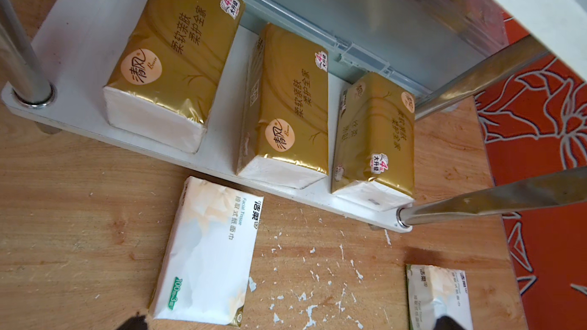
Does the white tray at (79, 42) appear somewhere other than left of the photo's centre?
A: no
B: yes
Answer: A
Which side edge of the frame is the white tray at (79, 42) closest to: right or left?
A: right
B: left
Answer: B
